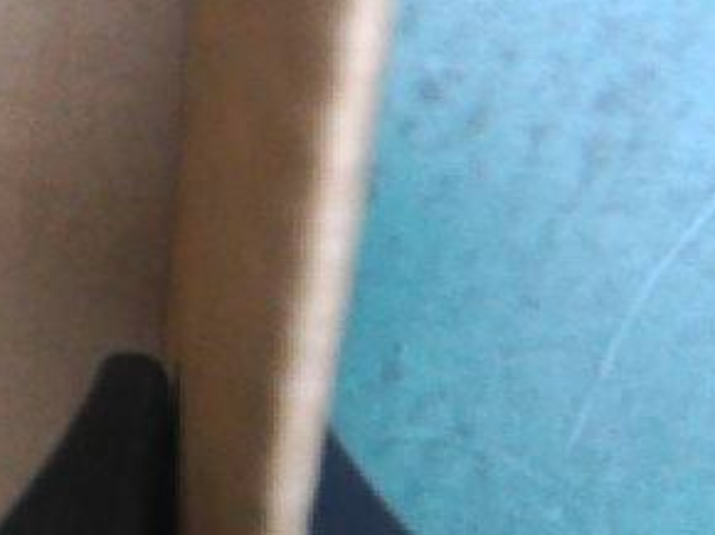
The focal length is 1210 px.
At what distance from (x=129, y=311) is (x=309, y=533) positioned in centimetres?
8.6

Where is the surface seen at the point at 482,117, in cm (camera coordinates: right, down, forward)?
(1.7, -2.1, 16.8)

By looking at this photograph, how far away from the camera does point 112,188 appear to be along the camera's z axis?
0.535 ft

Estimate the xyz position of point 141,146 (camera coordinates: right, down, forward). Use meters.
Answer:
(-0.029, -0.016, 0.162)

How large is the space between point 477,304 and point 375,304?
1.4 centimetres

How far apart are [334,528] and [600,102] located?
0.096 metres

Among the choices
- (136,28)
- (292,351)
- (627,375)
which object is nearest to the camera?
(292,351)

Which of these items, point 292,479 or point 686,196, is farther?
point 686,196

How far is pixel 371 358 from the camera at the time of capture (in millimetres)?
176

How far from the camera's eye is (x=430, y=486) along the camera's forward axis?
18.1cm

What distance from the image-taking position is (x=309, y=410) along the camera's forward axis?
8.2cm

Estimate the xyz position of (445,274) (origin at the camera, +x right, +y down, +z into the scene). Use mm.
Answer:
(12, 1, 174)

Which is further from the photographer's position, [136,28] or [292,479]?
[136,28]

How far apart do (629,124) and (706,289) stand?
2.6cm

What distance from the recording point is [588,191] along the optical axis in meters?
0.173

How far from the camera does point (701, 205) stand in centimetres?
17.5

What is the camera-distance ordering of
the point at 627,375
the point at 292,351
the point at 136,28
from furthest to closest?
the point at 627,375
the point at 136,28
the point at 292,351

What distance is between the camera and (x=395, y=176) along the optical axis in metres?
0.169

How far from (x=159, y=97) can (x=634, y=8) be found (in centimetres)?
6.5

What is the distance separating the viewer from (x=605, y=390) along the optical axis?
0.593ft

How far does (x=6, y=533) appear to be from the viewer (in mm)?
86

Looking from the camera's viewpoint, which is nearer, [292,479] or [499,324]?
[292,479]

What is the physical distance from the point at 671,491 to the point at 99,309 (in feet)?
0.278
